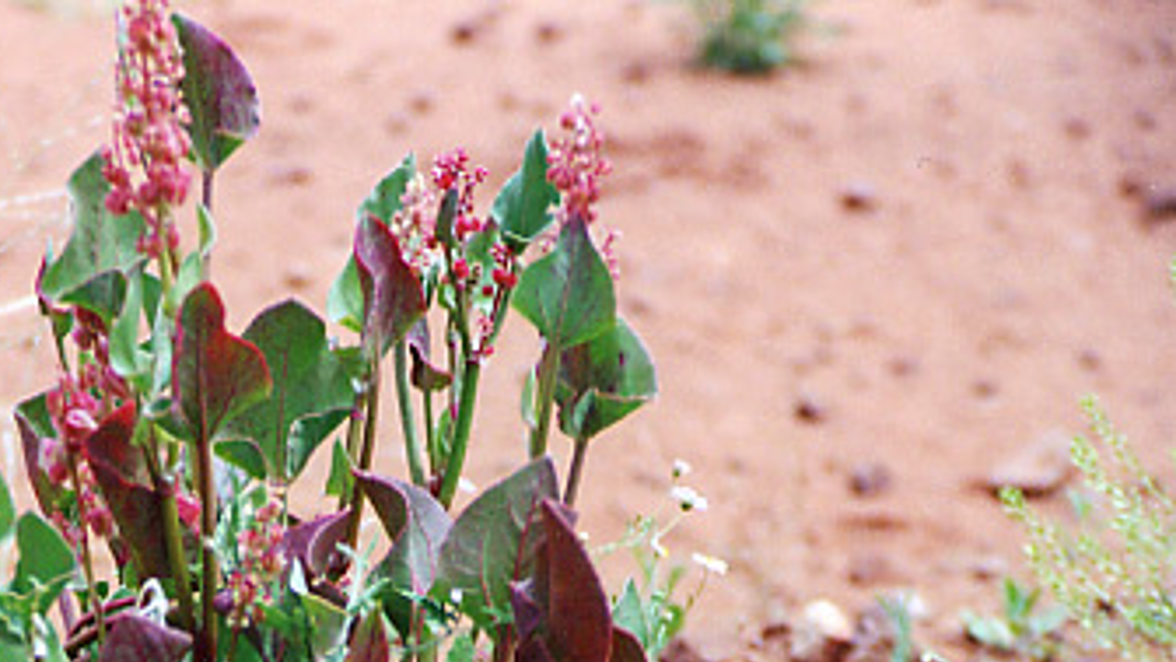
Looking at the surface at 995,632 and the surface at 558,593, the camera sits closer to the surface at 558,593.
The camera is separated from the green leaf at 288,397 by 98 cm.
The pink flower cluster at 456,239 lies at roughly 102 cm from the camera.
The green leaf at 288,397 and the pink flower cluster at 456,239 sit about 10 cm from each other.
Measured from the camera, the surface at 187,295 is 93 cm away.
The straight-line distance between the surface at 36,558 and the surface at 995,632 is 87 cm.
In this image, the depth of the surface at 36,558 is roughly 95 cm.
